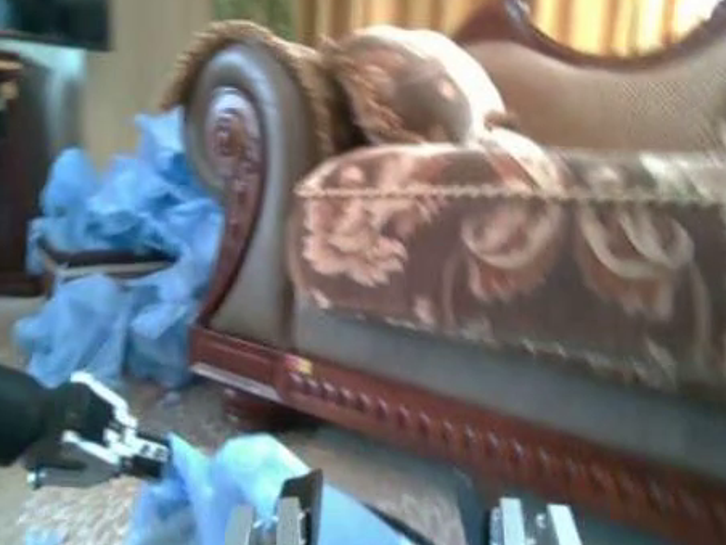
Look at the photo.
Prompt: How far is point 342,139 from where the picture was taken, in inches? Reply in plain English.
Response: The depth of point 342,139 is 40.0 in.

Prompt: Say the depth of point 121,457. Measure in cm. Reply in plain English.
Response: The distance between the lens and point 121,457 is 36.8 cm.

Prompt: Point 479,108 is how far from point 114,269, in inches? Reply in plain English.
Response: The vector from point 114,269 to point 479,108 has a length of 39.8 in.

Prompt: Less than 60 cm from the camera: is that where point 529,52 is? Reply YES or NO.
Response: NO

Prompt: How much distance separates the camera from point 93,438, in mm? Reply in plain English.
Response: The range from the camera to point 93,438 is 360 mm.

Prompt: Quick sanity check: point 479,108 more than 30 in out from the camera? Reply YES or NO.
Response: YES

